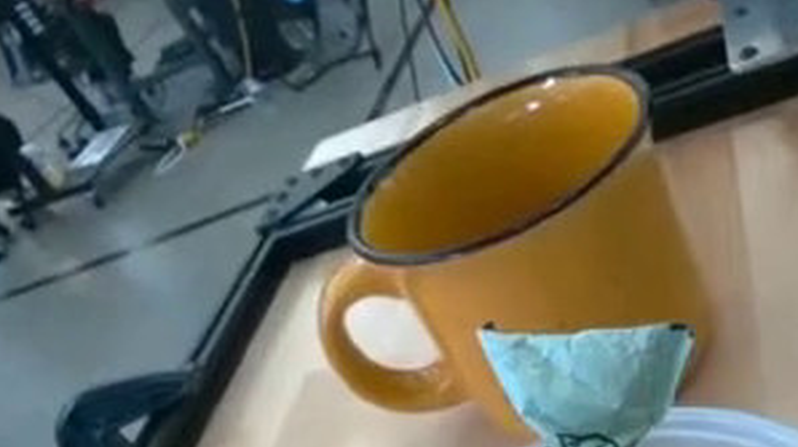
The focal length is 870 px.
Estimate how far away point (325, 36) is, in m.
3.945
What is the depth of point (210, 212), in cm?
337.8
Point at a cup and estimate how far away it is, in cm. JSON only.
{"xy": [518, 234], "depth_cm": 24.9}
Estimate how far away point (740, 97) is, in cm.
42.7
